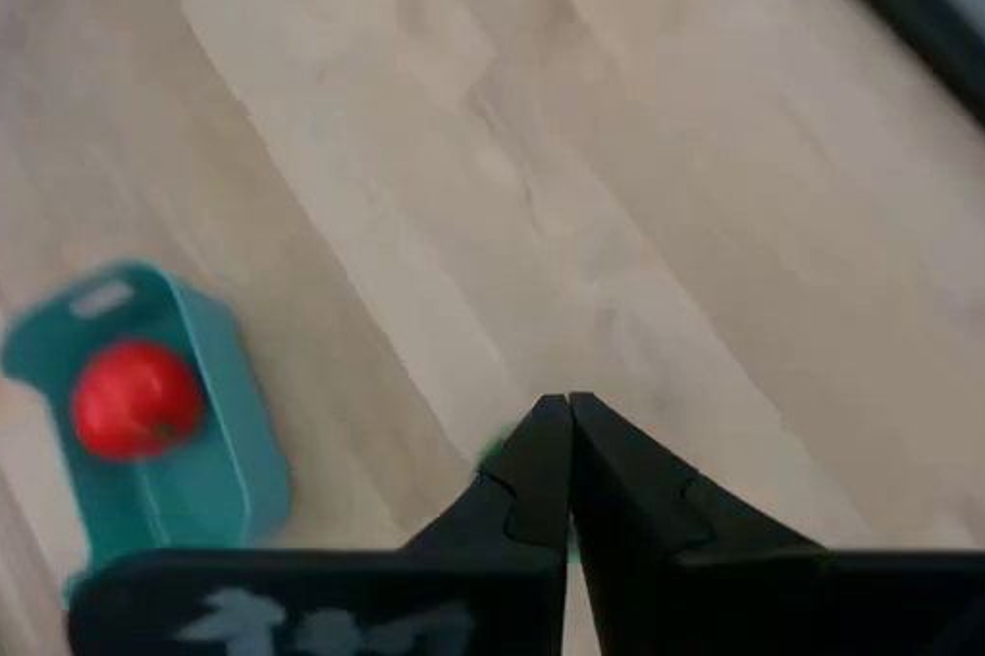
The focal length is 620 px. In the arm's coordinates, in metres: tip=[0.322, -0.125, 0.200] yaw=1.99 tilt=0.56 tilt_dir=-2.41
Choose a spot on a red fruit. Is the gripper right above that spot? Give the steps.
Red fruit: at (139, 404)
Going straight down, the gripper lands at: (606, 419)
Error right in the image ≈ -0.219 m
Error up in the image ≈ 0.007 m
Image right, in the arm's axes = (cos(yaw), sin(yaw)) = (cos(1.99), sin(1.99)) = (-0.407, 0.913)
Image up, in the arm's axes = (-sin(yaw), cos(yaw)) = (-0.913, -0.407)
Move = error right × image right + error up × image up = -0.219 × (-0.407, 0.913) + 0.007 × (-0.913, -0.407) = (0.083, -0.203) m
Target = tip + move = (0.322, -0.125) + (0.083, -0.203) = (0.405, -0.328) m
Length of the move = √(0.083² + (-0.203)²) = 0.219 m
Lined up (within 0.02 m)? 0.219 ≥ 0.02, so no
